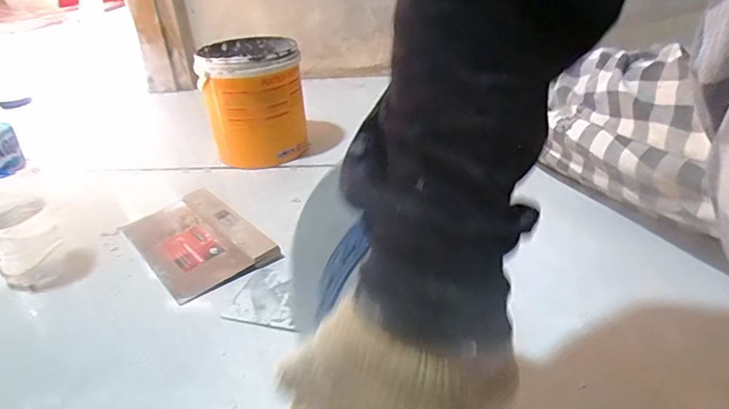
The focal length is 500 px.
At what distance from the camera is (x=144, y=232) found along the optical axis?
61.3 cm

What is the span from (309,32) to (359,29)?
0.111 meters

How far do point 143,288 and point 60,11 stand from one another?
2.491 m

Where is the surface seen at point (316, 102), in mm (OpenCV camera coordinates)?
(-96, -207, 1008)

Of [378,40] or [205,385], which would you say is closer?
[205,385]

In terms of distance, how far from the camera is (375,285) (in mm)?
240

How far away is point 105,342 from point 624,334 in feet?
1.474

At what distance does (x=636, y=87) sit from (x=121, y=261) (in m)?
0.597

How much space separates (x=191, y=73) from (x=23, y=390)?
0.907m

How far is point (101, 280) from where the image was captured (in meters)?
0.536

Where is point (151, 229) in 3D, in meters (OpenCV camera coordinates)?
(-0.263, 0.031, 0.617)

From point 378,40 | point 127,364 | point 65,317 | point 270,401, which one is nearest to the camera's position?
point 270,401

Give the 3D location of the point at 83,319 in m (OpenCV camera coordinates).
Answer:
(-0.271, 0.111, 0.479)

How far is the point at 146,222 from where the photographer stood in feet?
2.071

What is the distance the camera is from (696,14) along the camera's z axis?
0.507 m

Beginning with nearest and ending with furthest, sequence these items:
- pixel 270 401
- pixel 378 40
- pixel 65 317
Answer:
pixel 270 401
pixel 65 317
pixel 378 40

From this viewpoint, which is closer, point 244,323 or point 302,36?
point 244,323

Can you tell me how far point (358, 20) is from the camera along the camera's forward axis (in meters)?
1.089

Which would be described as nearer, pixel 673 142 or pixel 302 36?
pixel 673 142

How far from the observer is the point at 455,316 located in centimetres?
23.2

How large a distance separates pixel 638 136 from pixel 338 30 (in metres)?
0.753

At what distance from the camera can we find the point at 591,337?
41.1 centimetres

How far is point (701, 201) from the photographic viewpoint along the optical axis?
441 mm
